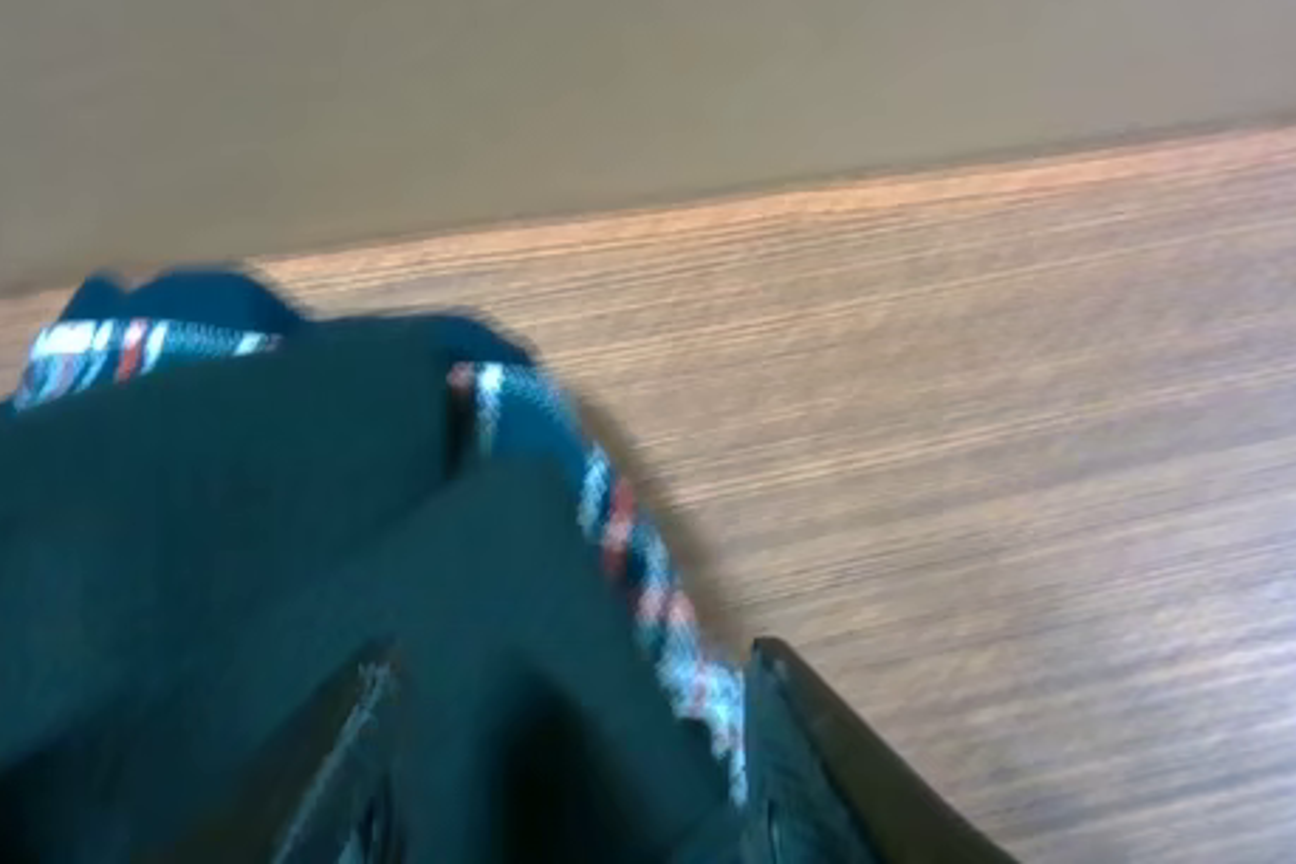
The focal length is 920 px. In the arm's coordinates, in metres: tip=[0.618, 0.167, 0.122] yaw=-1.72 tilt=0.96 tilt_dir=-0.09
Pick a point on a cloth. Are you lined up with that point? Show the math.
Cloth: pixel (201, 314)
Going straight down, the gripper lands at: (618, 775)
Offset right in the picture ~ -0.080 m
Offset up in the picture ~ 0.078 m
Picture right, in the arm's axes = (cos(yaw), sin(yaw)) = (cos(-1.72), sin(-1.72)) = (-0.149, -0.989)
Picture up, in the arm's axes = (-sin(yaw), cos(yaw)) = (0.989, -0.149)
Move = offset right * picture right + offset up * picture up = -0.080 * (-0.149, -0.989) + 0.078 * (0.989, -0.149) = (0.089, 0.067) m
Target = tip + move = (0.618, 0.167) + (0.089, 0.067) = (0.707, 0.234) m
Length of the move = sqrt(0.089**2 + 0.067**2) = 0.111 m
Lined up (within 0.02 m)? 0.111 >= 0.02, so no
